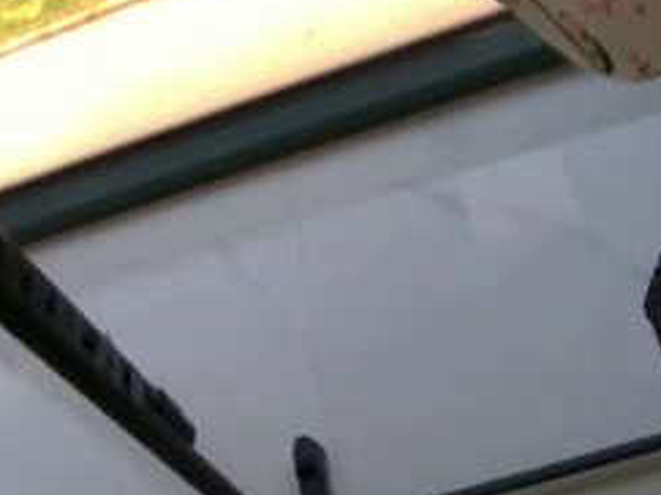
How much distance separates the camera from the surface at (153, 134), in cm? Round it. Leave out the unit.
149
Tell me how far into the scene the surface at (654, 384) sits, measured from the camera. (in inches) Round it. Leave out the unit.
44
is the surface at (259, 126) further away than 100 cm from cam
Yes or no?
yes
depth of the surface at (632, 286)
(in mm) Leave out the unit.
1173
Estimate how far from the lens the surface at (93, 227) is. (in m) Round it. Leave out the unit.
1.46
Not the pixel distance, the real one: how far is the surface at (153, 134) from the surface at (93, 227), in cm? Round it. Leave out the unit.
19
